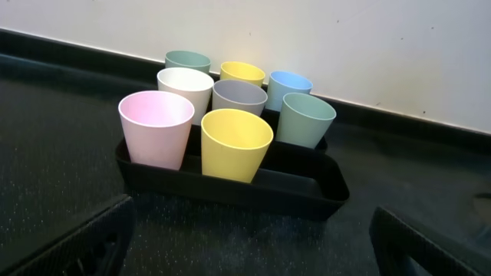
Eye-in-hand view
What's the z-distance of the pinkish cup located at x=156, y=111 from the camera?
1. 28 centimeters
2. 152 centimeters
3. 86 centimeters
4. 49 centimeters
1. 28 centimeters
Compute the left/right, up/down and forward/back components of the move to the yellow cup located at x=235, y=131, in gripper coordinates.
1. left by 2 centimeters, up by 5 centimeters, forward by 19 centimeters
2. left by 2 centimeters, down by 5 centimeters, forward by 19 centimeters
2. left by 2 centimeters, down by 5 centimeters, forward by 19 centimeters
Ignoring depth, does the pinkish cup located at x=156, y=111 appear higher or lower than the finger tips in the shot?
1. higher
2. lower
1. higher
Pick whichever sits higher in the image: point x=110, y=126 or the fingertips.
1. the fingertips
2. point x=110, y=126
2. point x=110, y=126
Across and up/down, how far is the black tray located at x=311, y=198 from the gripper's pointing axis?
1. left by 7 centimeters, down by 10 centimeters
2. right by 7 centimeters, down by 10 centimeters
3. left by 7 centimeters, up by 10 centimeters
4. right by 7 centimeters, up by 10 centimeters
2. right by 7 centimeters, down by 10 centimeters
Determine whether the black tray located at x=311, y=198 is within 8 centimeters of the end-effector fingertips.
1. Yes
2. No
2. No
